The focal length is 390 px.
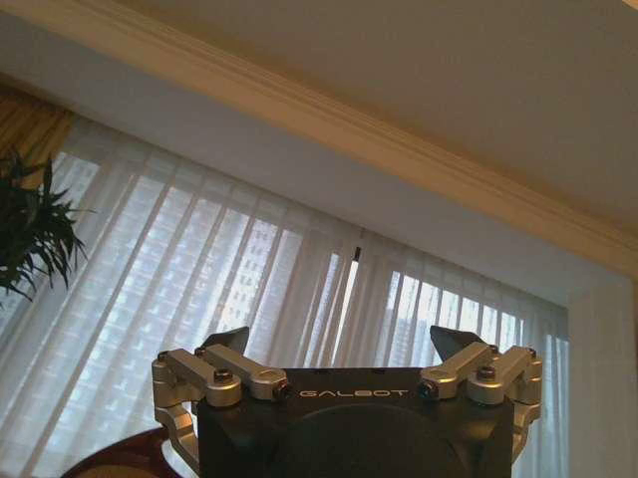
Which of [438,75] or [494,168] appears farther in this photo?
[494,168]

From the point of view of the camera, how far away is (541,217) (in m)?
2.028

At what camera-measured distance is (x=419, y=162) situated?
190.8 centimetres

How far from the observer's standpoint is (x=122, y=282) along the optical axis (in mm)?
2180

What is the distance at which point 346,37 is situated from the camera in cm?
152.6

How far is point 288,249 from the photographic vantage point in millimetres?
2551

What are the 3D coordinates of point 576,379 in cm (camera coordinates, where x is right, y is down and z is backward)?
(148.3, 79.1, -222.8)

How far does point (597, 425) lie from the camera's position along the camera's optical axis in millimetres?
2041

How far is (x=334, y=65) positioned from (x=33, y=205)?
1.270 meters

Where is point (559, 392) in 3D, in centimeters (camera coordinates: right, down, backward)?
(174.7, 109.2, -281.1)

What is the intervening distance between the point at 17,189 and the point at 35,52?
79.1 centimetres

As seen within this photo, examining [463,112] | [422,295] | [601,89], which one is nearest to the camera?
[601,89]

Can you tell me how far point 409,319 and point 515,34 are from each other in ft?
6.011

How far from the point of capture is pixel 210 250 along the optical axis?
2392 mm

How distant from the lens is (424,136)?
74.88 inches

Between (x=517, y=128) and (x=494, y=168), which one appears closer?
(x=517, y=128)

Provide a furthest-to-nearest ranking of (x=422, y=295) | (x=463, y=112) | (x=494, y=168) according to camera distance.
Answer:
(x=422, y=295), (x=494, y=168), (x=463, y=112)

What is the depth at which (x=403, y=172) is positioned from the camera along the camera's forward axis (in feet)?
6.146

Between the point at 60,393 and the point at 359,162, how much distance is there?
1867mm

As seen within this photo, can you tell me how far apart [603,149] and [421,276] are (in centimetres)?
139.4

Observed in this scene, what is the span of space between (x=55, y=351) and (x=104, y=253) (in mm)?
558

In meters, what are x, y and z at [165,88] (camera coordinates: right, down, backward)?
(-0.685, -0.693, -1.741)

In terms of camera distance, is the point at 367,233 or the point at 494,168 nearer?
the point at 494,168
